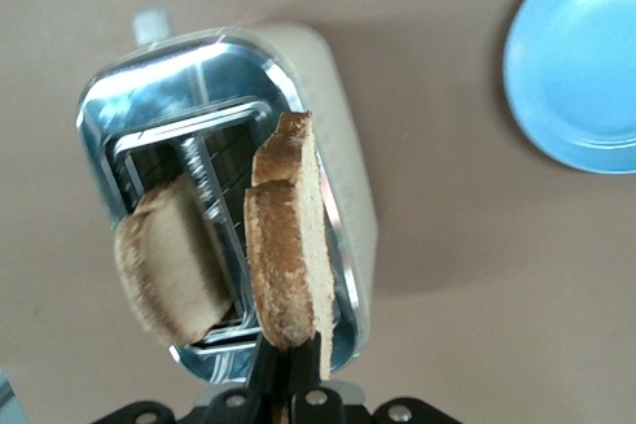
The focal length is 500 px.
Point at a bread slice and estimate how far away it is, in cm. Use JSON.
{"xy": [169, 265], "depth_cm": 31.2}
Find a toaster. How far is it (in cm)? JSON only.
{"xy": [189, 105], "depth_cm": 30.4}
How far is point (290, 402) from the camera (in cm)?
11.7
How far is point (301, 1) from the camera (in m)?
0.453
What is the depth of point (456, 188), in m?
0.487
